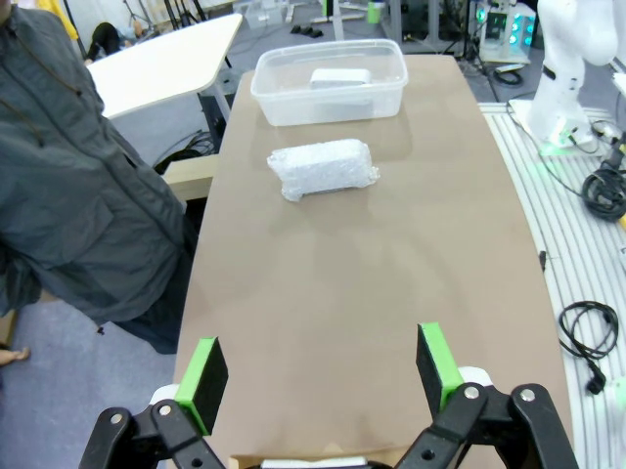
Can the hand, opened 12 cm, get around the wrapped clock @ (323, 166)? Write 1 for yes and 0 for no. 1
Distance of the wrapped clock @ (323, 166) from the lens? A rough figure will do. Depth: 59 cm.
